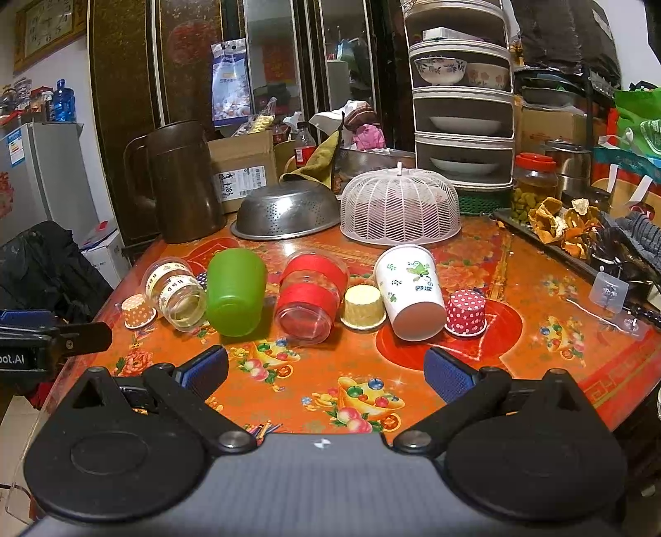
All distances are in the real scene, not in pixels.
As the crow flies, the spot at pixel <396, 41> to the spot at pixel <476, 264> is 116.3 centimeters.
The spot at pixel <396, 41> is at a depth of 101.5 centimeters.
As the crow flies, the spot at pixel <322, 101> to the spot at pixel <303, 366> is 116.2 centimeters.
The image puts the spot at pixel <476, 264> at a depth of 40.5 centimeters.
Looking through the camera, the spot at pixel <171, 77> is about 92.0 centimeters away.
Looking through the camera, the spot at pixel <108, 261> is about 104.9 centimeters away.
The direct distance between the spot at pixel <108, 261> and the spot at pixel <171, 77> works out to 79.0 centimeters.
Judging by eye, the spot at pixel <322, 101> is 112.5 centimeters from the camera.
